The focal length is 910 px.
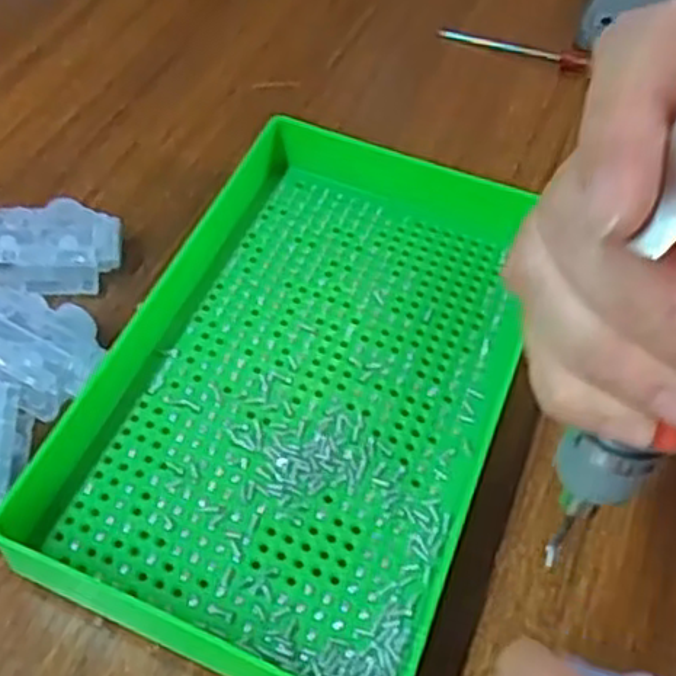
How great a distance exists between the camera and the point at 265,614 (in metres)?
0.323

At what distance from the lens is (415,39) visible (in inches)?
21.73

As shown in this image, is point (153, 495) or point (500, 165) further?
point (500, 165)

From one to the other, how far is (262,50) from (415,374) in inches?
9.74

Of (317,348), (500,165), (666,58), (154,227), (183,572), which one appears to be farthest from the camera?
(500,165)

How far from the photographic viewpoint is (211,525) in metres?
0.340

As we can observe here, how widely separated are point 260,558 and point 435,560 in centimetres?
6.3

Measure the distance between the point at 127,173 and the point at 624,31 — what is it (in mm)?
328

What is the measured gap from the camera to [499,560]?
1.171 ft

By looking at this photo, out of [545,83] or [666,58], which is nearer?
[666,58]

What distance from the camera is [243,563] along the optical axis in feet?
1.093

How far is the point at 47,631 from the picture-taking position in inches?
12.76

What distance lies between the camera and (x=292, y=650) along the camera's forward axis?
31.7 centimetres

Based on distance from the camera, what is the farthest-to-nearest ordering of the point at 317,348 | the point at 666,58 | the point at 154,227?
1. the point at 154,227
2. the point at 317,348
3. the point at 666,58

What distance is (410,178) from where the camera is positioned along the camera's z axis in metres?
0.435

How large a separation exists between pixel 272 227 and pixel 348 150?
53 millimetres

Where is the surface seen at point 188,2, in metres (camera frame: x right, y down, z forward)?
(-0.095, -0.215, 0.563)

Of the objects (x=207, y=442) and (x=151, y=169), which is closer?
(x=207, y=442)

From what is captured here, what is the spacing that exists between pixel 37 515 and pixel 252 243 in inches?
6.61

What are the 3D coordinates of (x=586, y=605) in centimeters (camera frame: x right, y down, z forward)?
(9.1, 9.8, 35.1)

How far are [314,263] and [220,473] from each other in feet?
0.378

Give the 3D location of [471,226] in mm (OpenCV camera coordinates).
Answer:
(63, -54, 439)

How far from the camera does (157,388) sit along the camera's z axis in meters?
0.373
